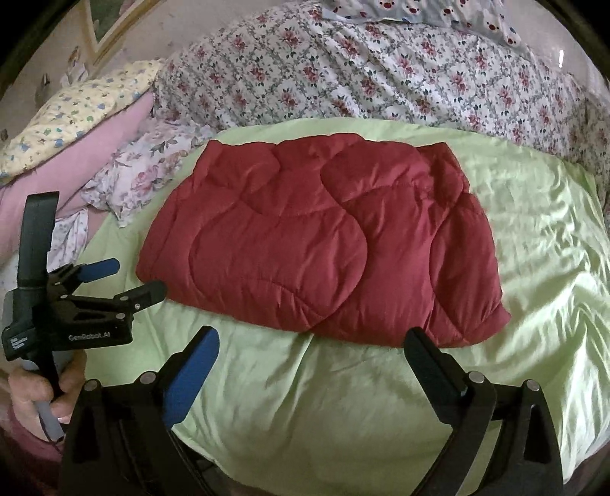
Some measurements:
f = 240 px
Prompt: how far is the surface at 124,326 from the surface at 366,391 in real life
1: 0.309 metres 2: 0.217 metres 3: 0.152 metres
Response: 2

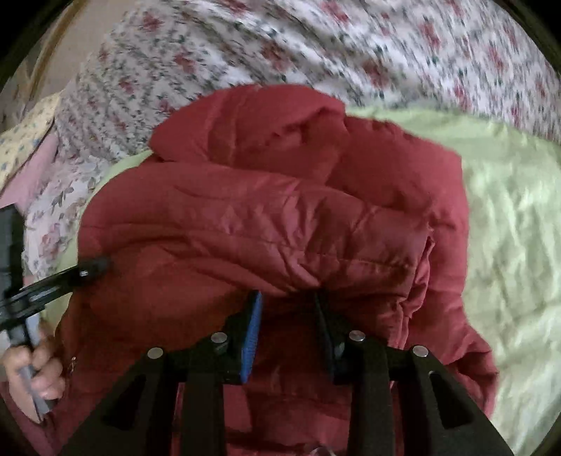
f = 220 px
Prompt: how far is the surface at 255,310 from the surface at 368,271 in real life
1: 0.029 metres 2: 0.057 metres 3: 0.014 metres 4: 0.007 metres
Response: 2

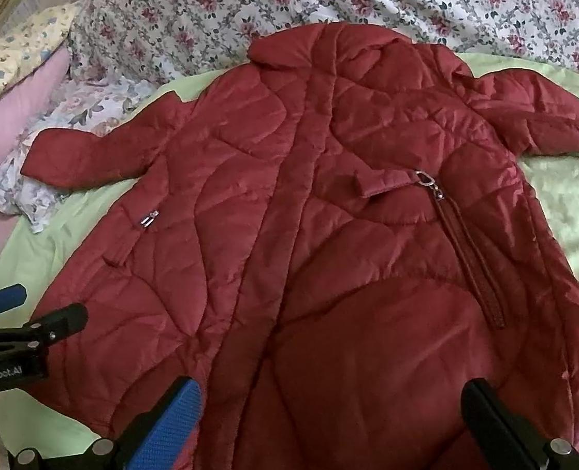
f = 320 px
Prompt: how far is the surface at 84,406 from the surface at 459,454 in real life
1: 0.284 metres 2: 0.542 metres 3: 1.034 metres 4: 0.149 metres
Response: 1

